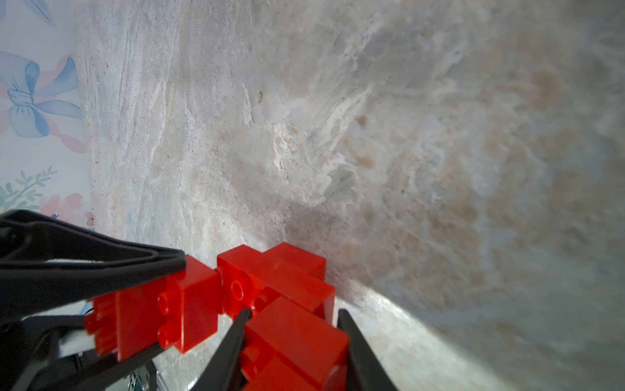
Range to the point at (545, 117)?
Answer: Close to 6.8 cm.
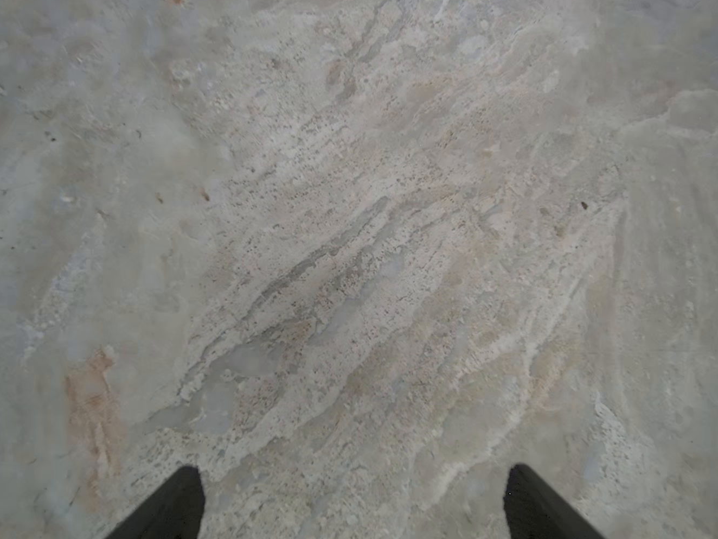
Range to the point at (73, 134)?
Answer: Close to 17.4 cm.
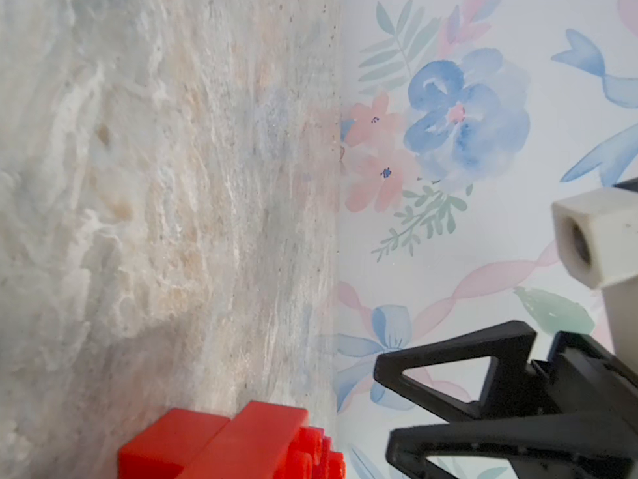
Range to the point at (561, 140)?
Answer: Close to 60.1 cm.
